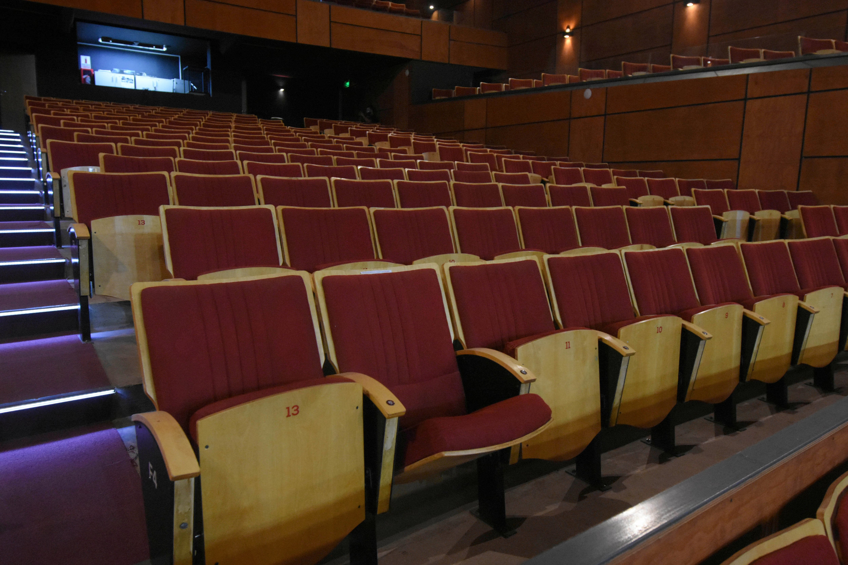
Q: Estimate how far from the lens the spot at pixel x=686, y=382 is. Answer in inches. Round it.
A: I'd estimate 99 in.
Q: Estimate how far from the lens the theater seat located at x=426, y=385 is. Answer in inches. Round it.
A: I'd estimate 79 in.
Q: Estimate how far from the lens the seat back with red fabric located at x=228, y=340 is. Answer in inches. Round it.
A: I'd estimate 68 in.
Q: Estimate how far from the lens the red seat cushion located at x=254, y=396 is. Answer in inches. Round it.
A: I'd estimate 60 in.
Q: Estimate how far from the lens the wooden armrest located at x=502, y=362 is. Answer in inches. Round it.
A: I'd estimate 78 in.
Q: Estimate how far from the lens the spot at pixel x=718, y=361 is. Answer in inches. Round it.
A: I'd estimate 105 in.
